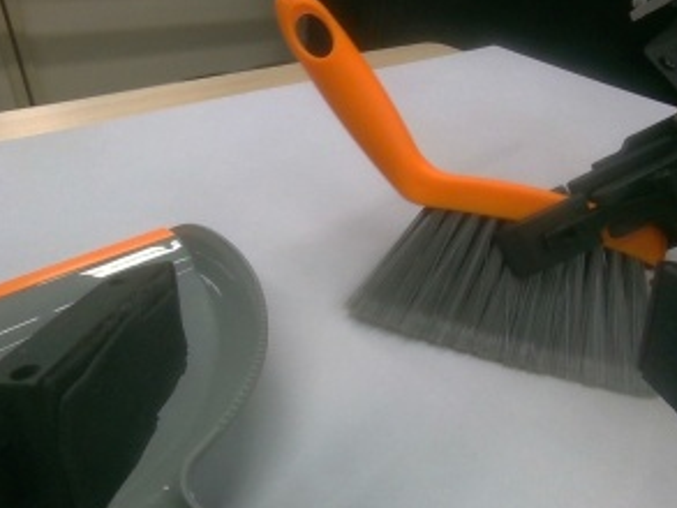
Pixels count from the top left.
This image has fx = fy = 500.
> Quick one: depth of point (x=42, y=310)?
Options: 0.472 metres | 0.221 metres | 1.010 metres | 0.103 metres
0.221 metres
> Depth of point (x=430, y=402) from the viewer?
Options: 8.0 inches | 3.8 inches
8.0 inches
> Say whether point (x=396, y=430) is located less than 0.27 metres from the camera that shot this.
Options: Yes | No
Yes
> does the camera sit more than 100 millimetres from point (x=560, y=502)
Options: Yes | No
Yes
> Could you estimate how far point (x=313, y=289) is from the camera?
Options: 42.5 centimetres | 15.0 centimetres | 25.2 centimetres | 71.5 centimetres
25.2 centimetres
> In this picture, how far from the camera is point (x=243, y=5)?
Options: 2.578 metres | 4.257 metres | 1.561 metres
1.561 metres
